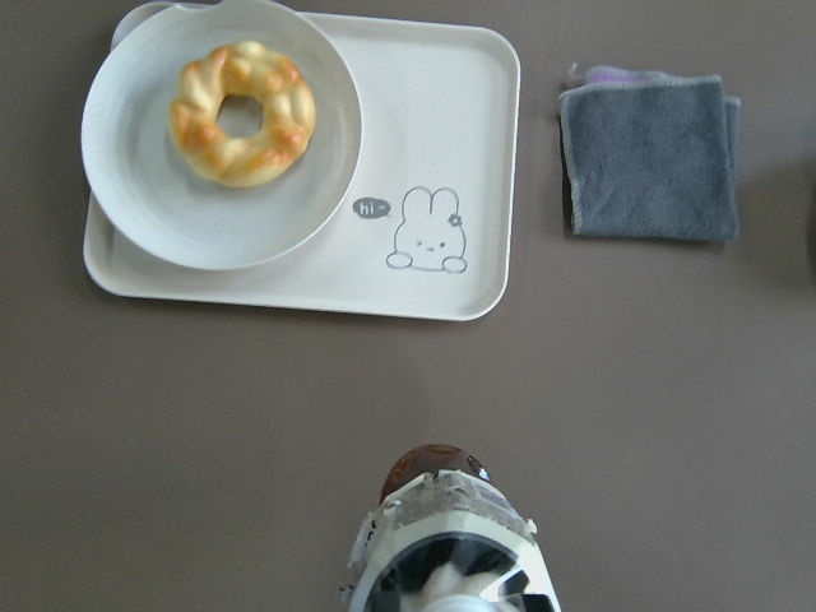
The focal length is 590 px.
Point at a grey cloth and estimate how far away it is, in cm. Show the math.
Location: (650, 137)
Edges: (564, 151), (736, 155)
Apparent size = √((736 - 564)² + (155 - 151)²) = 172 px
Real size ≈ 13.1 cm
Distance from the camera = focal length × real size / apparent size = 590 × 13.1 / 172 = 44.9 cm
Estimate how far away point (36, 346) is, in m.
0.426
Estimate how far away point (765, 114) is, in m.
0.456
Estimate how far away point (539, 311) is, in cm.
43.6
